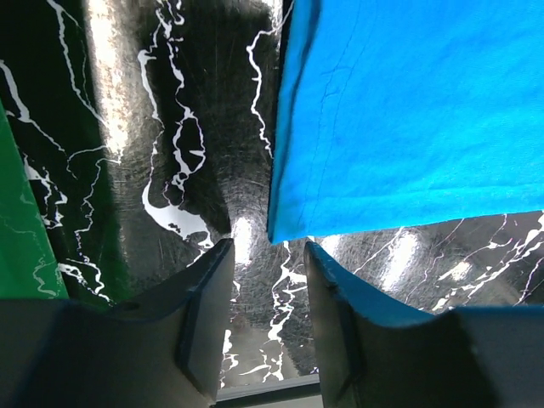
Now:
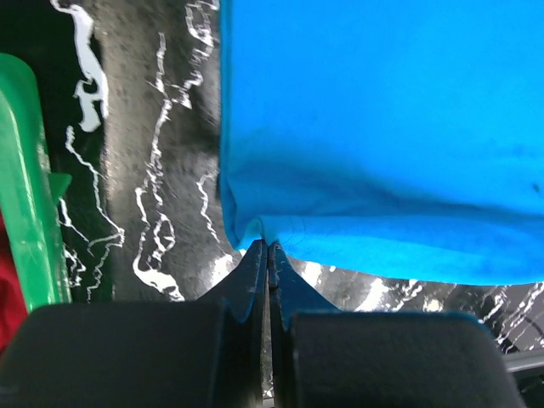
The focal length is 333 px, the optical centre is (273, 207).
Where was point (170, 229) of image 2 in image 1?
[199, 135]
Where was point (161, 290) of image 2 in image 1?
[184, 237]
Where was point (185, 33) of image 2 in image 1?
out of view
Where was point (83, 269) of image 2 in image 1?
[64, 200]
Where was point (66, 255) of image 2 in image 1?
[32, 175]
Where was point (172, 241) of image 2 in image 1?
[201, 158]
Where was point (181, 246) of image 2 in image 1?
[215, 168]
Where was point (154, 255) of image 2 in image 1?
[173, 181]
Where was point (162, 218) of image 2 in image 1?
[186, 115]
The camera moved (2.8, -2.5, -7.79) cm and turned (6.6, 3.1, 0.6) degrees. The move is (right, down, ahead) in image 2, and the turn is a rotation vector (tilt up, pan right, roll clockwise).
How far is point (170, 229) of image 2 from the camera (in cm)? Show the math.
In image 1: (199, 135)
Lens distortion: small
Corrected for the turn = (199, 135) rotated by (-6.6, -3.1, -0.6) degrees = (181, 175)
Shift in y = 175 - 229 = -54 px
Pixels from centre = 175 - 207 = -32 px
Depth = (focal length * move down - pixels from centre * move ahead) / shift = (333 * (-2.5) - (-32) * (-7.79)) / (-54) = (-832.5 - 249.28) / (-54) = -1081.78 / (-54) = 20.0 cm
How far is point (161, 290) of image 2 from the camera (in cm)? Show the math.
In image 1: (184, 237)
Lens distortion: small
Corrected for the turn = (184, 237) rotated by (-6.6, -3.1, -0.6) degrees = (163, 278)
Shift in y = 278 - 290 = -12 px
Pixels from centre = 278 - 207 = 71 px
Depth = (focal length * move down - pixels from centre * move ahead) / shift = (333 * (-2.5) - 71 * (-7.79)) / (-12) = (-832.5 - (-553.09)) / (-12) = -279.41 / (-12) = 23.3 cm
